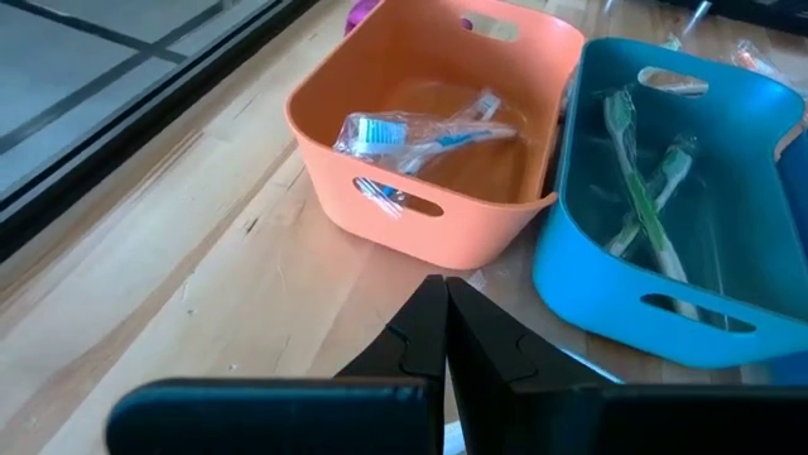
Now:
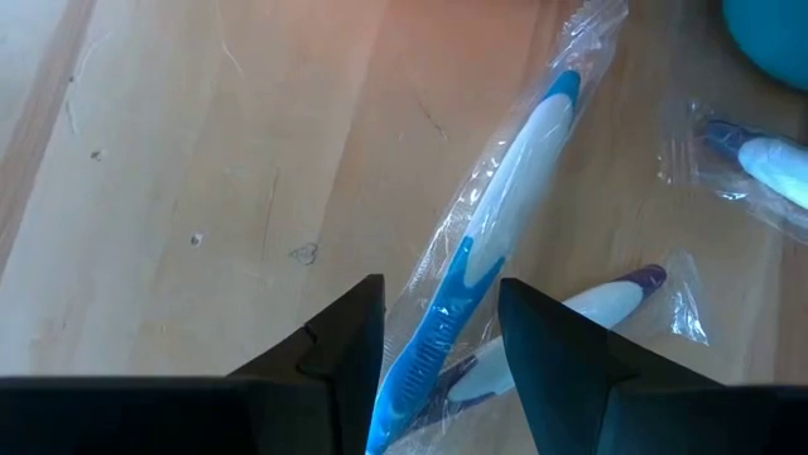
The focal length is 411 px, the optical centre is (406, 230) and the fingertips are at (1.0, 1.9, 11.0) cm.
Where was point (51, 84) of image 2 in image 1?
[181, 272]
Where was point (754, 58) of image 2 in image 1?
[551, 308]
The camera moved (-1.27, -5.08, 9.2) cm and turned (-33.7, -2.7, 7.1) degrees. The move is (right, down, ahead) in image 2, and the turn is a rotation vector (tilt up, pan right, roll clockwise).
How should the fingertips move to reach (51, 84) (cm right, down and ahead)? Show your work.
Same point in image 1: (181, 272)
Lens distortion: small
With the camera's turn undone = (181, 272) rotated by (33.7, 2.7, -7.1) degrees = (176, 47)
Parallax in x = 176 - 51 = 125 px
Pixels from centre = 176 - 406 = -230 px
Depth = (focal length * move right - pixels from centre * move ahead) / parallax = (411 * (-1.27) - (-230) * 9.2) / 125 = (-521.97 - (-2116)) / 125 = 1594.03 / 125 = 12.8 cm
Right of the camera: about -11.2 cm
Down from the camera: about -4.6 cm
Offset = (right, down, depth) - fingertips = (-11.2, -4.6, 12.8) - (1.0, 1.9, 11.0) = (-12.2, -6.5, 1.8) cm
Between the fingers? no
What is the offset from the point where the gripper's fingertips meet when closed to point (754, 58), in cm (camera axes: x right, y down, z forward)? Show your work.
Same point in image 1: (551, 308)
Lens distortion: small
With the camera's turn undone = (551, 308) rotated by (33.7, 2.7, -7.1) degrees = (580, 33)
Parallax in x = 580 - 754 = -174 px
Pixels from centre = 580 - 406 = 174 px
Depth = (focal length * move right - pixels from centre * move ahead) / parallax = (411 * (-1.27) - 174 * 9.2) / (-174) = (-521.97 - 1600.8) / (-174) = -2122.77 / (-174) = 12.2 cm
Right of the camera: about 10.5 cm
Down from the camera: about -5.2 cm
Offset = (right, down, depth) - fingertips = (10.5, -5.2, 12.2) - (1.0, 1.9, 11.0) = (9.5, -7.1, 1.2) cm
Between the fingers? no
